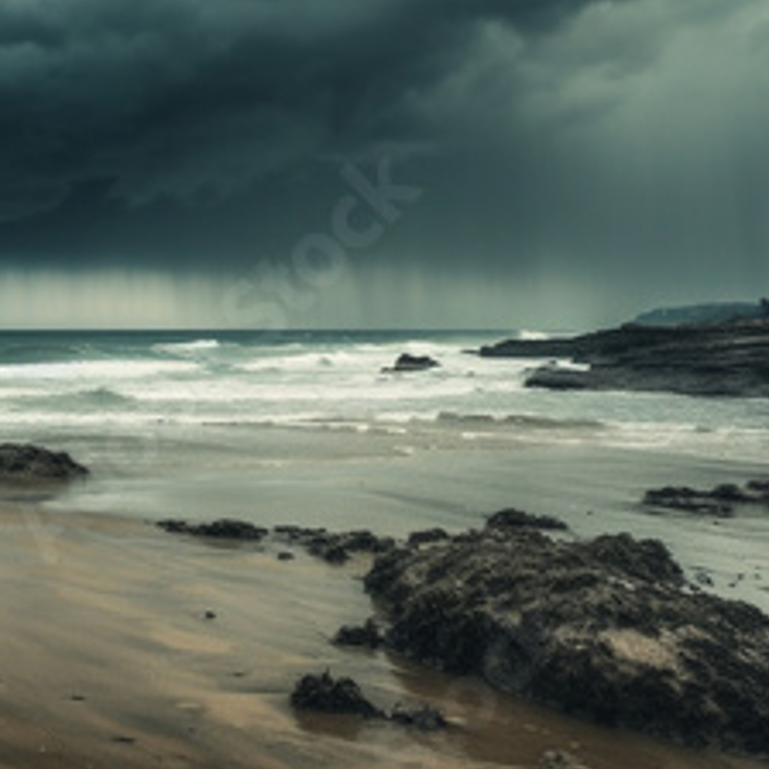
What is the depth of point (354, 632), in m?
5.145
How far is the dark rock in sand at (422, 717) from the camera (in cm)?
393.8
